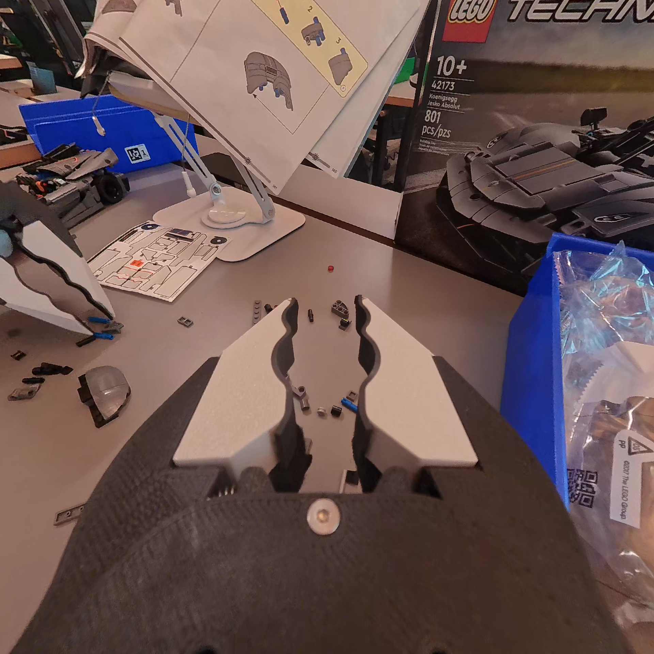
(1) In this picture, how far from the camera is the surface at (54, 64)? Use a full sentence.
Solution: The estimated depth of the surface at (54, 64) from the camera is 304.1 centimetres.
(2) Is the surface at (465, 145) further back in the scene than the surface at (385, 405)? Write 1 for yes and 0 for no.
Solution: 1
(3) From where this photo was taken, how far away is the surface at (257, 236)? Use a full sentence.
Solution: Along the camera's viewing axis, the surface at (257, 236) is 42.4 centimetres out.
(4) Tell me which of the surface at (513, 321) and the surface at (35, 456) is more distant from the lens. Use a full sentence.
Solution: Comparing how far the surface at (513, 321) and the surface at (35, 456) are from the camera, the farther is the surface at (513, 321).
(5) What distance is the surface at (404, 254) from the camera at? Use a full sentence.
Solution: In this image, the depth of the surface at (404, 254) is roughly 39.7 centimetres.
